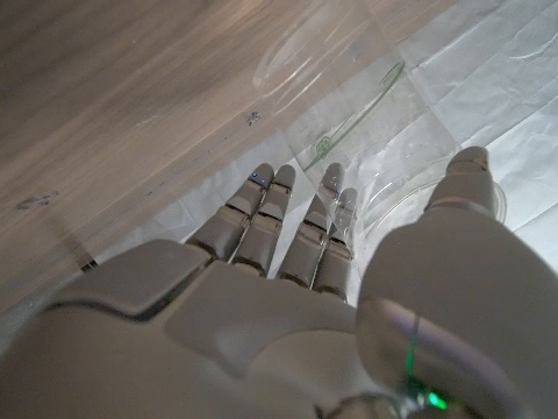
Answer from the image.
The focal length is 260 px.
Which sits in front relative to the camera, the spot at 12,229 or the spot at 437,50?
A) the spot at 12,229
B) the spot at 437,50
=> A
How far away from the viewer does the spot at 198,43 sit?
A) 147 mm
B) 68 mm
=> A
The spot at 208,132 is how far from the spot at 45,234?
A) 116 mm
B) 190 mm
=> B
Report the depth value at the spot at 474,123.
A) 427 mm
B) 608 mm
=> B
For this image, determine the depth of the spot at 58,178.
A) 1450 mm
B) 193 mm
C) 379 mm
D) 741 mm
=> B
